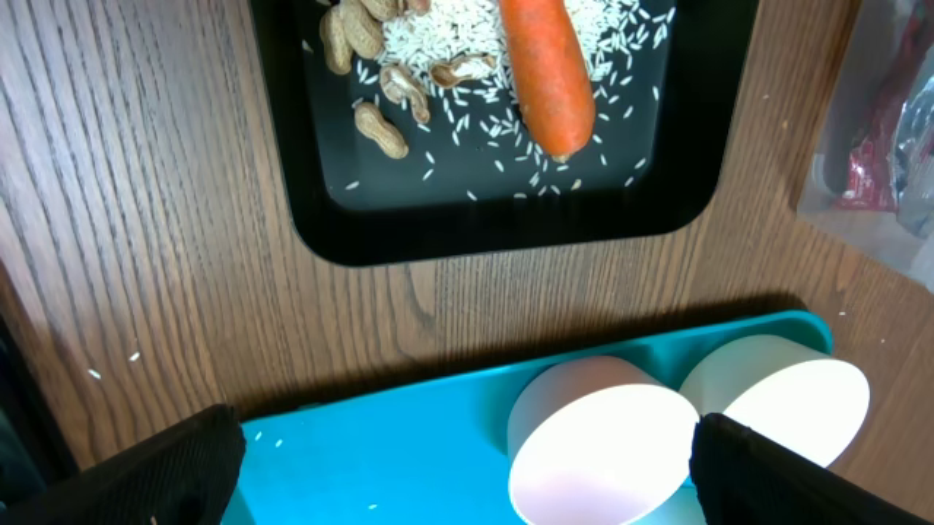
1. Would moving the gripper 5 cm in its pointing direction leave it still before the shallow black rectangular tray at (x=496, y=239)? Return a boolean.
True
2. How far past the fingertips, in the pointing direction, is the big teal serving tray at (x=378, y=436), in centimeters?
14.4 cm.
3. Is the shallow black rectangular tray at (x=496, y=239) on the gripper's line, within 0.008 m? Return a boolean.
False
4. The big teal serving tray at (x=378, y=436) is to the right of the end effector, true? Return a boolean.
False
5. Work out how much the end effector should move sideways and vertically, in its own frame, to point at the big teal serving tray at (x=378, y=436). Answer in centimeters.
5.5 cm to the left, 15.2 cm down.
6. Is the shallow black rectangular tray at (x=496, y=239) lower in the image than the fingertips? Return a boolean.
False.
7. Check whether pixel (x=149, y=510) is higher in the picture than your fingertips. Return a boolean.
False.
